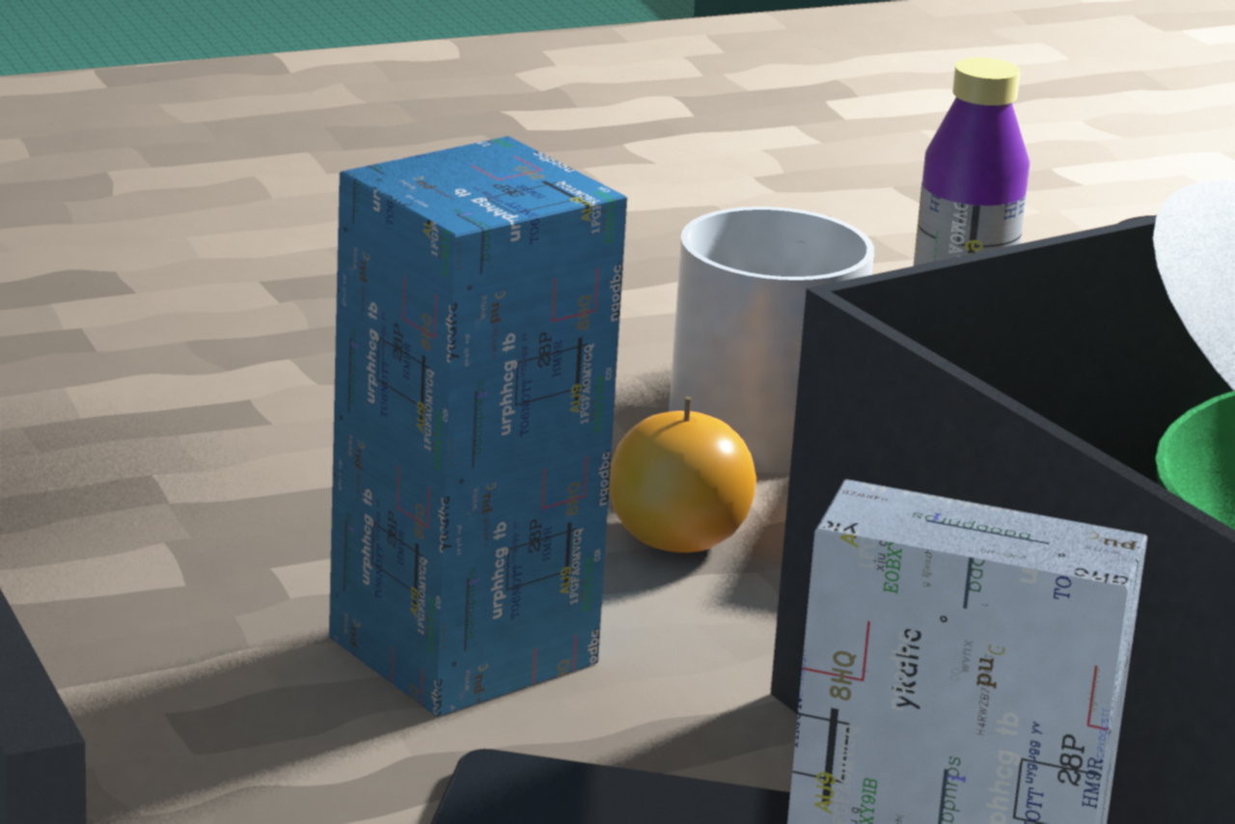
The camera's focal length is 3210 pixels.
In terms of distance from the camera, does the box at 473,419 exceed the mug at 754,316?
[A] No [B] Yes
A
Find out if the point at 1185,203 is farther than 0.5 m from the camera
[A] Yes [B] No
A
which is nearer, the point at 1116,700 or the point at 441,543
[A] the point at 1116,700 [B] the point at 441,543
A
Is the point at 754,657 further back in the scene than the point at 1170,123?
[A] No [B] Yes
A
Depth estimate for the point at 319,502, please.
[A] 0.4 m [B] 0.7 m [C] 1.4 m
C
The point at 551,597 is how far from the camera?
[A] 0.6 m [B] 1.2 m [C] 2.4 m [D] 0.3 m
B
